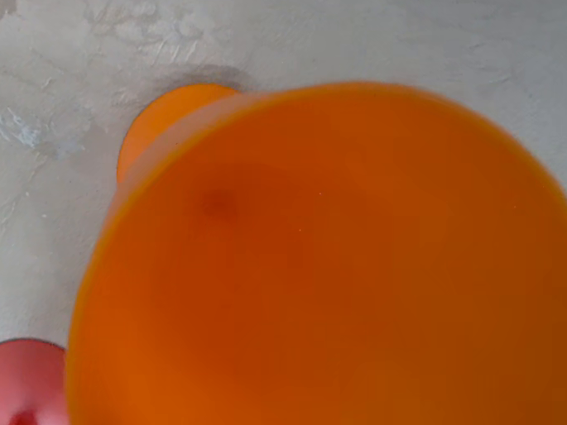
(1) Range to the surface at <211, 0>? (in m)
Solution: 0.244
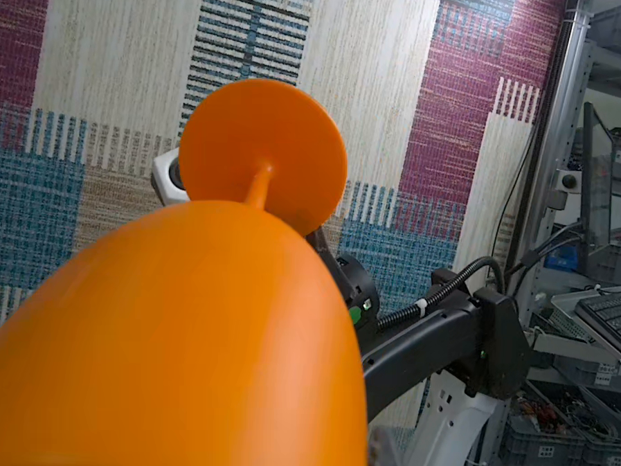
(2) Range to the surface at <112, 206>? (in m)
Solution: 0.746
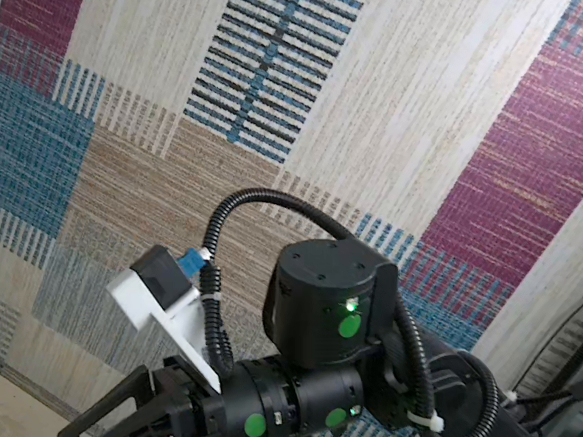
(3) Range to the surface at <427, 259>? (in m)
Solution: 0.734
